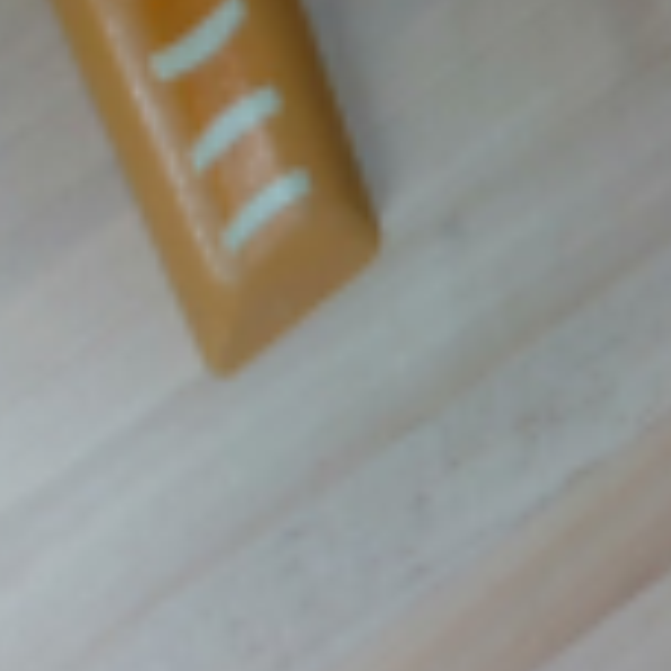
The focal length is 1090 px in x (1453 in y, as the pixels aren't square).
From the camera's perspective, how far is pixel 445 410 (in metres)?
0.295

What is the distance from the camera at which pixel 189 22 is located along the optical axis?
231mm

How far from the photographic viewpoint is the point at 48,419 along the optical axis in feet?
0.897

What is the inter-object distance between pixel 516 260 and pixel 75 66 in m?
0.117

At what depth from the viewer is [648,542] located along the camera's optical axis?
1.046ft

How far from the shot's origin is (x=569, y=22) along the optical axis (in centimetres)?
27.7

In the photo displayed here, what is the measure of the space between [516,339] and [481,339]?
1.0 cm

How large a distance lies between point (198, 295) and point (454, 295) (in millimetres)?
73

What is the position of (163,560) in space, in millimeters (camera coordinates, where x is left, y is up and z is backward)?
(45, -44, -288)

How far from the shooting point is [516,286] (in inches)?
11.45

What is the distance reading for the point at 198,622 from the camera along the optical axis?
0.966 feet

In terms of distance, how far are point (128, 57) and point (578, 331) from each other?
13.5 centimetres

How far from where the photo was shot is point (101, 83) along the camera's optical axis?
0.775 feet

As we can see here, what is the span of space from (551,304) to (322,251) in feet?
0.249

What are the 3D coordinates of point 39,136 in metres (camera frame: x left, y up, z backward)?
(0.068, 0.034, -0.257)

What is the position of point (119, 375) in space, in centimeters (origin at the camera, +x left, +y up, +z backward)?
(5.3, -0.7, -27.4)

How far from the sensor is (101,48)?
0.232 m

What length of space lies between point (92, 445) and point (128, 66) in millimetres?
79
